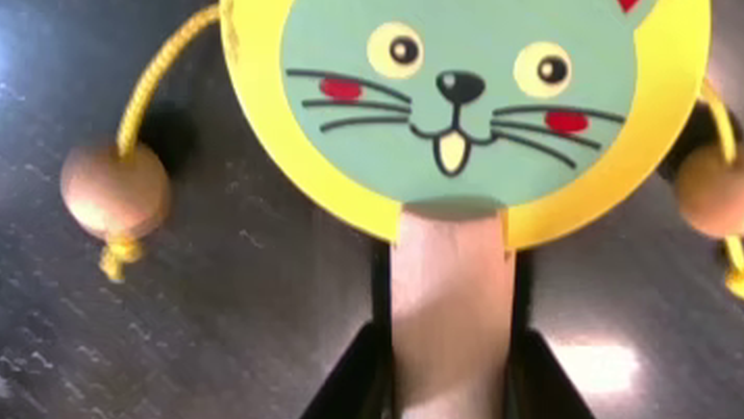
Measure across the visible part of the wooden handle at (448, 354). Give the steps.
Actual span ~ 1.4 cm
Edge pixels: (394, 354), (507, 354)
Span in pixels = 507 - 394 = 113 px
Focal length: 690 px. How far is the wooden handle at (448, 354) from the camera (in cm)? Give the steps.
Distance = focal length * actual span / span in pixels = 690 * 1.4 / 113 = 8.5 cm
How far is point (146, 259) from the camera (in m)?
0.10
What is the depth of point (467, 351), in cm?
8.2
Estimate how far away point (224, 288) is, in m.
0.10
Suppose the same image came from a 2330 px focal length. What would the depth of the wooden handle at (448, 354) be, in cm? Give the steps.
Distance = focal length * actual span / span in pixels = 2330 * 1.4 / 113 = 28.9 cm
